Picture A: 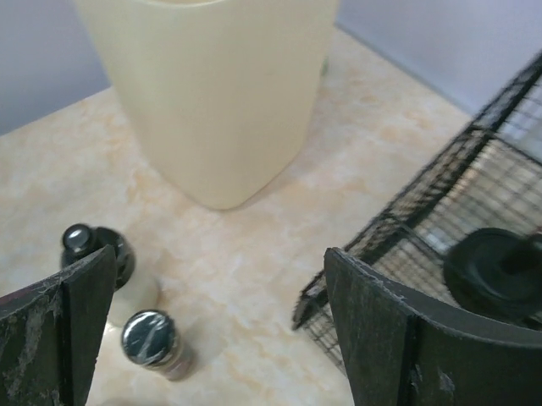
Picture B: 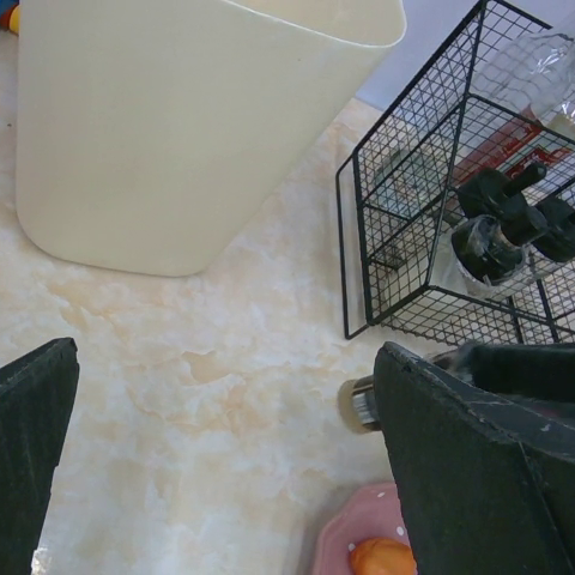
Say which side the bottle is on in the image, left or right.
right
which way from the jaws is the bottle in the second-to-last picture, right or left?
left
